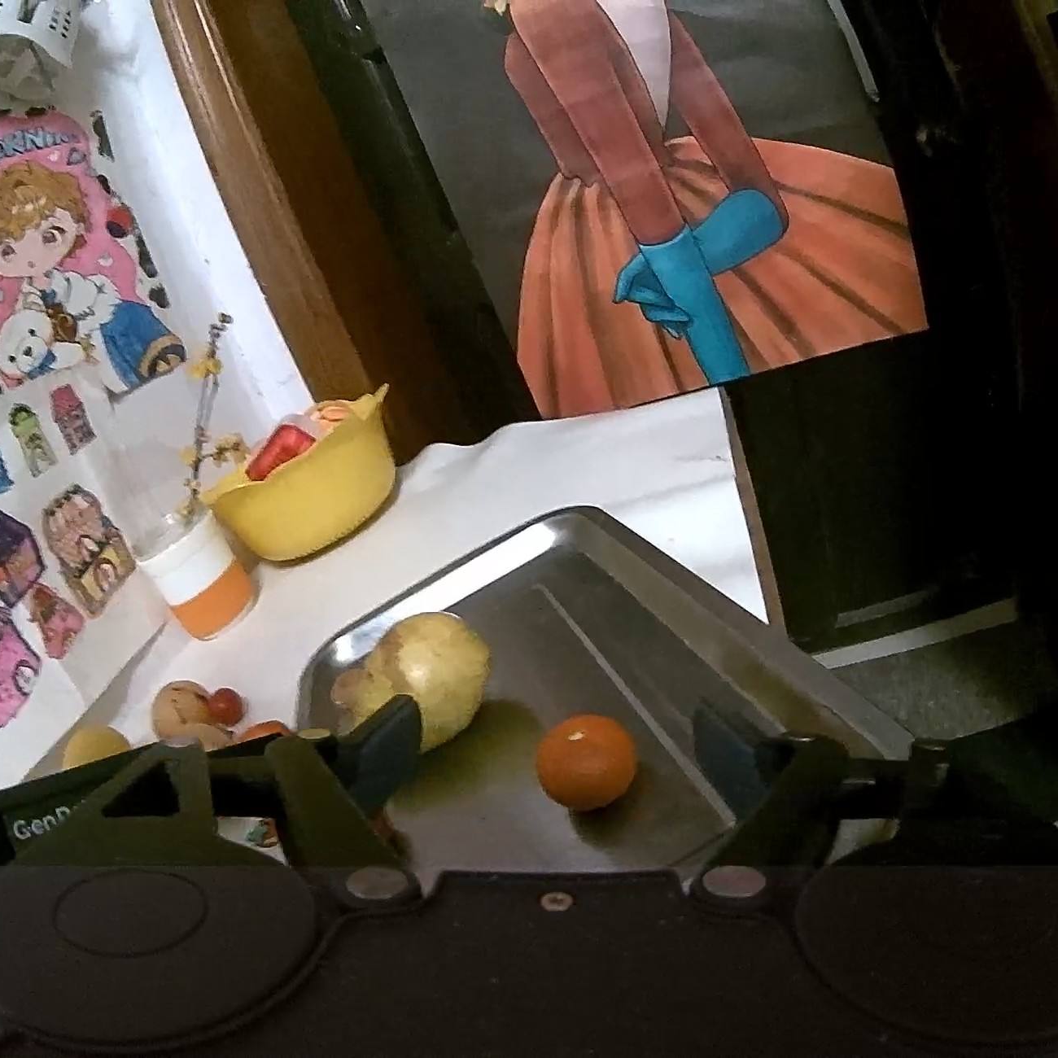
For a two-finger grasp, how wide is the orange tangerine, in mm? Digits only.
33
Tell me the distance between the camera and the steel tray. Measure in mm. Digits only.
232
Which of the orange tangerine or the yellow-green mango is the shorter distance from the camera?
orange tangerine
